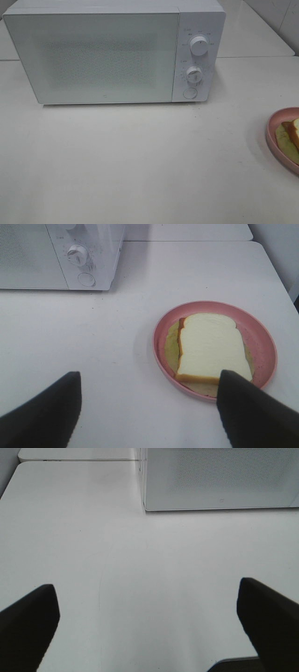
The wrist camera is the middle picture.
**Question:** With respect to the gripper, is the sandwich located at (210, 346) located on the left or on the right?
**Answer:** right

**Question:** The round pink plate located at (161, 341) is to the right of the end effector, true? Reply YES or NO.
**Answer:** YES

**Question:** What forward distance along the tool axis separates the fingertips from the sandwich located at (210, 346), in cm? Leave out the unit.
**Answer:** 23.3

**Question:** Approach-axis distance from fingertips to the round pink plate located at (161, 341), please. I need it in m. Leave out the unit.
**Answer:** 0.284

